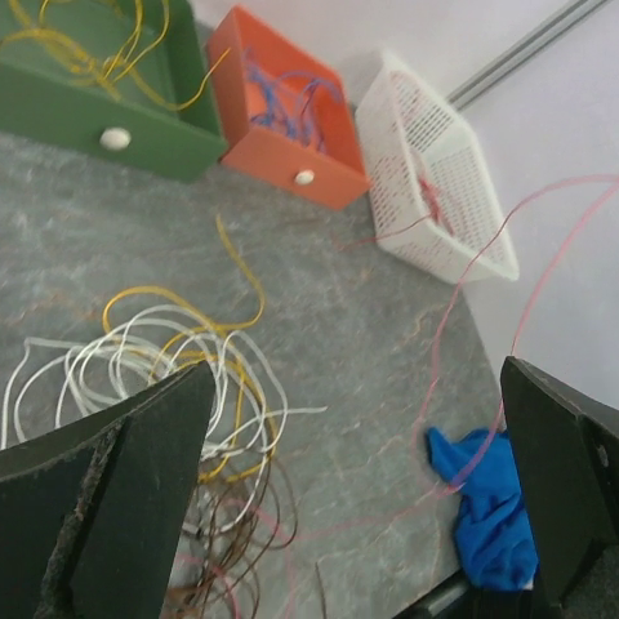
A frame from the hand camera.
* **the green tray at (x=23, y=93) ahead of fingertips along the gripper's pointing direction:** 26 cm
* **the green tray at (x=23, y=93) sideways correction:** 24 cm to the left
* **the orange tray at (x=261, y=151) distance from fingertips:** 45 cm
